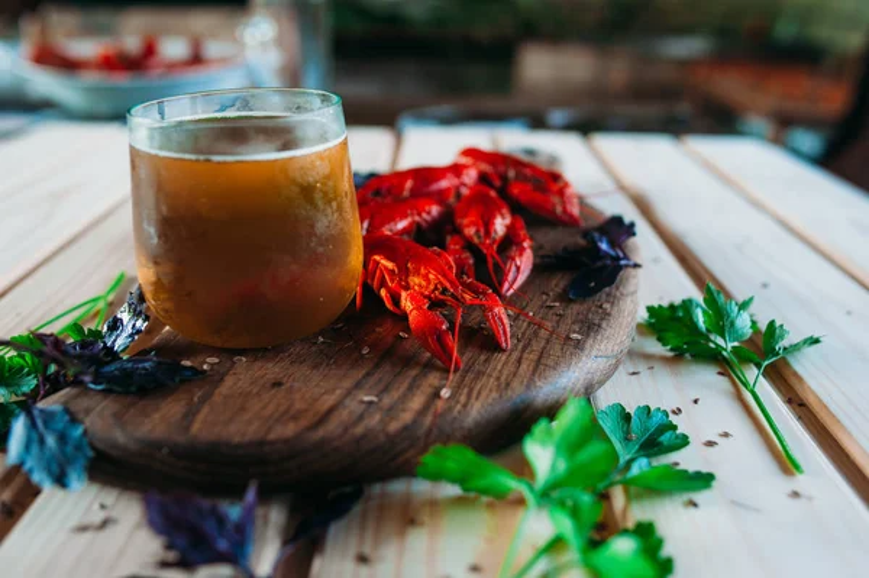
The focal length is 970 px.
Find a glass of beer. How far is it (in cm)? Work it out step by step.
Pixel: (244, 213)
Opposite edges: (223, 91), (264, 344)
Size in the image = √((264 − 223)² + (344 − 91)²) = 256 px
True size ≈ 9.2 cm
Distance from the camera = focal length × true size / size in the image = 970 × 9.2 / 256 = 34.9 cm
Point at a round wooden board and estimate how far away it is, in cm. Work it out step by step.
Pixel: (359, 391)
Opposite edges: (99, 452), (633, 331)
Size in the image = √((633 − 99)² + (452 − 331)²) = 548 px
True size ≈ 19.1 cm
Distance from the camera = focal length × true size / size in the image = 970 × 19.1 / 548 = 33.8 cm
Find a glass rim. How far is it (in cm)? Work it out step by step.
Pixel: (213, 93)
Opposite edges: (126, 113), (338, 96)
Size in the image = √((338 − 126)² + (113 − 96)²) = 213 px
True size ≈ 7.5 cm
Distance from the camera = focal length × true size / size in the image = 970 × 7.5 / 213 = 34.2 cm
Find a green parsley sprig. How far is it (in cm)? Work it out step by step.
Pixel: (726, 344)
Opposite edges: (671, 303), (801, 465)
Size in the image = √((801 − 671)² + (465 − 303)²) = 208 px
True size ≈ 8.7 cm
Distance from the camera = focal length × true size / size in the image = 970 × 8.7 / 208 = 40.6 cm
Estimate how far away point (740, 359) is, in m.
0.41
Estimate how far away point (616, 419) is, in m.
0.34
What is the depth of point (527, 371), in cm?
35.9
